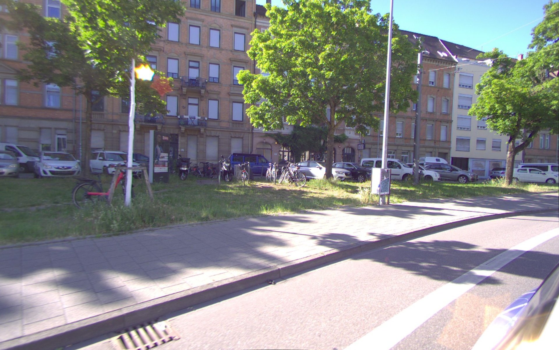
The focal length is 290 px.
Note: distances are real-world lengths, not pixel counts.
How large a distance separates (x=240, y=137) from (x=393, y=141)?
62.1 feet

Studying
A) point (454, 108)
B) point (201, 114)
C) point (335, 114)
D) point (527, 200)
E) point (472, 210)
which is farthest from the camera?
point (454, 108)

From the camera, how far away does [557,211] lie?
1127cm

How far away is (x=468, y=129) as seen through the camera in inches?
1527

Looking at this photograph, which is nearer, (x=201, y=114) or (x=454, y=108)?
(x=201, y=114)

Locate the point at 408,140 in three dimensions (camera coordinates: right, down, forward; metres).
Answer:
(16.55, -3.76, 36.08)

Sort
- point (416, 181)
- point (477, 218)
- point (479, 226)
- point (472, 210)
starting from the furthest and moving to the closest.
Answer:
point (416, 181) > point (472, 210) > point (477, 218) > point (479, 226)

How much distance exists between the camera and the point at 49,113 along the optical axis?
25.1m

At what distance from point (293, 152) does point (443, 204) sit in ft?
70.8

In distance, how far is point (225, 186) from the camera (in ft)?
43.4

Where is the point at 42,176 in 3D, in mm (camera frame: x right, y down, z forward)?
(-11003, 237, 13618)

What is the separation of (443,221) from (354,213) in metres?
2.34

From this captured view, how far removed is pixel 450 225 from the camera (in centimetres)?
763

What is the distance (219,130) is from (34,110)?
1567 cm

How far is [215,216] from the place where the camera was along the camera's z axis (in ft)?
22.9

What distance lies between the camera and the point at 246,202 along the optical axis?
8.98 meters

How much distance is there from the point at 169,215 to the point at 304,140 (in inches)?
1044

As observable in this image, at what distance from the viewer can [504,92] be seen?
16.9 metres

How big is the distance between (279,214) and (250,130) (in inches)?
914

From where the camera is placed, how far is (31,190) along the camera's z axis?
1001 centimetres

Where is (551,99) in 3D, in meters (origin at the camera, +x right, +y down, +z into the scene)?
(15.87, -3.98, 16.66)

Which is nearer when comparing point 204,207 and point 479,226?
point 204,207
